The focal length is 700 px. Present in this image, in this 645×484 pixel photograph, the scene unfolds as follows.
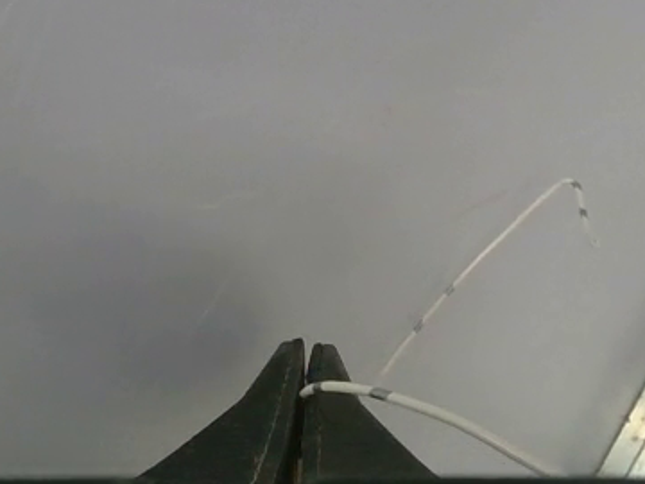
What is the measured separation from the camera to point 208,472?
81 millimetres

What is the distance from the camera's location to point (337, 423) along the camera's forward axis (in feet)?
0.318

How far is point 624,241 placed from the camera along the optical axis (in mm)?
283

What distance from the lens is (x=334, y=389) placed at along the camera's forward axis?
11.4 cm

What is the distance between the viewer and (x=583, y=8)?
0.194 meters

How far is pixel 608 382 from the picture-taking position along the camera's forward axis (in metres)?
0.346

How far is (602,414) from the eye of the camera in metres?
0.358

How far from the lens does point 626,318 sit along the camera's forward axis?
12.83 inches
